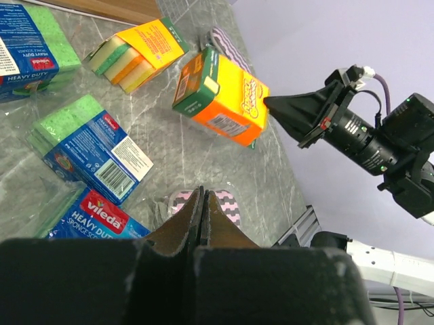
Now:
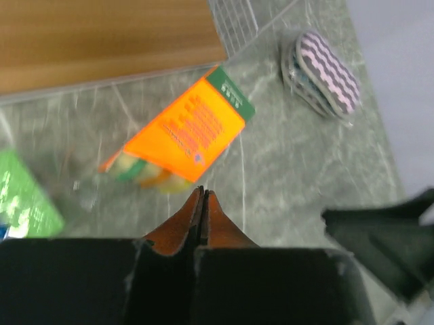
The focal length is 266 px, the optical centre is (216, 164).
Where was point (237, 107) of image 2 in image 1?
[178, 42]
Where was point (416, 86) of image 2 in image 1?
[284, 80]
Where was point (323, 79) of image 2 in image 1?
[227, 54]
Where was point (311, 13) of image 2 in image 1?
[217, 24]
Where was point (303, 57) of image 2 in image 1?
[214, 37]
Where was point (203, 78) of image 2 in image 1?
[157, 19]
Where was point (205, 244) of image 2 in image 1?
on the gripper
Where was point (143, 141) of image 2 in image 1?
[127, 34]
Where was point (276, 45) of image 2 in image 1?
[196, 35]
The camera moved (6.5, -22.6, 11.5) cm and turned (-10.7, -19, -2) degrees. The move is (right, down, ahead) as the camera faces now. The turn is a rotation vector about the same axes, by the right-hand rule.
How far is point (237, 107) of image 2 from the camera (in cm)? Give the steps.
In image 1: (178, 42)
Lens distortion: small
Without the rotation = (178, 42) rotated by (10.7, 19, 2) degrees = (274, -27)
Shift in y = -27 - 107 = -134 px
Pixels from centre = -27 - 164 = -191 px
Depth = (focal length × move down - pixels from centre × move ahead) / shift = (266 × (-22.6) - (-191) × 11.5) / (-134) = (-6011.6 - (-2196.5)) / (-134) = -3815.1 / (-134) = 28.5 cm
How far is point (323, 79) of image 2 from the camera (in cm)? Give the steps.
In image 1: (227, 54)
Lens distortion: small
Without the rotation = (227, 54) rotated by (10.7, 19, 2) degrees = (333, -20)
Shift in y = -20 - 79 = -99 px
Pixels from centre = -20 - 164 = -184 px
Depth = (focal length × move down - pixels from centre × move ahead) / shift = (266 × (-22.6) - (-184) × 11.5) / (-99) = (-6011.6 - (-2116)) / (-99) = -3895.6 / (-99) = 39.3 cm
